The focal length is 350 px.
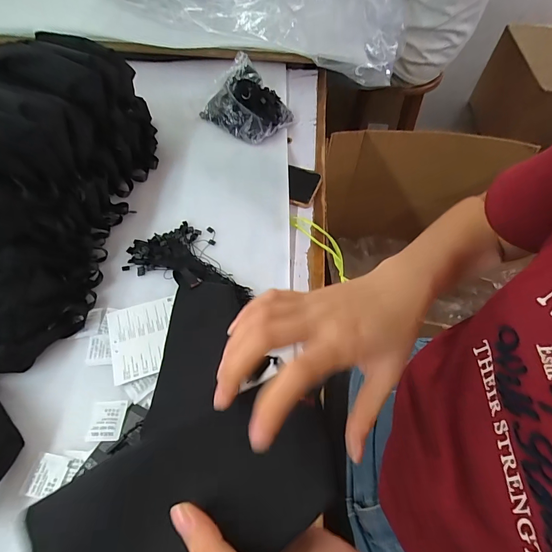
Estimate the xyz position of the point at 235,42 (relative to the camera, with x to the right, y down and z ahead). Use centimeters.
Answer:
(-8.4, -48.4, 71.7)

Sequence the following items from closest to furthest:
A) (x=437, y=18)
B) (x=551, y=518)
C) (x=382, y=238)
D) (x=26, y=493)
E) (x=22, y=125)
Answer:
(x=551, y=518) < (x=26, y=493) < (x=22, y=125) < (x=437, y=18) < (x=382, y=238)

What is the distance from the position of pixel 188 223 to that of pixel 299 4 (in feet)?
1.742

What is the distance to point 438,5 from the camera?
856 mm

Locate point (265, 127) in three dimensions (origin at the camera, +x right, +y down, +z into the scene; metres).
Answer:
(-0.020, -0.266, 0.618)

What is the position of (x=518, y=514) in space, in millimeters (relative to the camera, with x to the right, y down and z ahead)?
(161, 158, 229)

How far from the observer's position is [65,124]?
1.539ft

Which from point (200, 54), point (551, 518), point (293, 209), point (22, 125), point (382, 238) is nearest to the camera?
point (551, 518)

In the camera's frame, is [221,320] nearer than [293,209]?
Yes

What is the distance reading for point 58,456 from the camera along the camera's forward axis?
0.369m

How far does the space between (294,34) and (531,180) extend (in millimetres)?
603

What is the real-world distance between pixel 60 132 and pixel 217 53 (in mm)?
432

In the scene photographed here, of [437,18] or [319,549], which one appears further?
[437,18]

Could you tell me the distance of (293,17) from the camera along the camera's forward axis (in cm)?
68.8

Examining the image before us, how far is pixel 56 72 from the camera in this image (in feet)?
1.539

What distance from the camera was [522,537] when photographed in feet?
0.733

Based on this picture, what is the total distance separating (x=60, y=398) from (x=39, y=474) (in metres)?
0.077

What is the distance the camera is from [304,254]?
0.520 metres

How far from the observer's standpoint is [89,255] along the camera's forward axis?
19.43 inches

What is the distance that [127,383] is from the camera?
0.408 metres

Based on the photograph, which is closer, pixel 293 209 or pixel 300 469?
pixel 300 469

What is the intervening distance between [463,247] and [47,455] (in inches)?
18.76

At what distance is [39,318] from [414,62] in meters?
1.049
